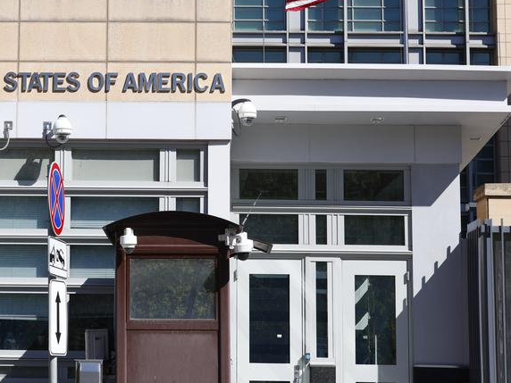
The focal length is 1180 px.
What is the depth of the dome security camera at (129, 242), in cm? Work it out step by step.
Endpoints: (128, 227), (128, 253)
True size ~ 34.9 cm
Size in pixels = 253 - 227 = 26 px
Depth = focal length * true size / size in pixels = 1180 * 34.9 / 26 = 1583.9 cm
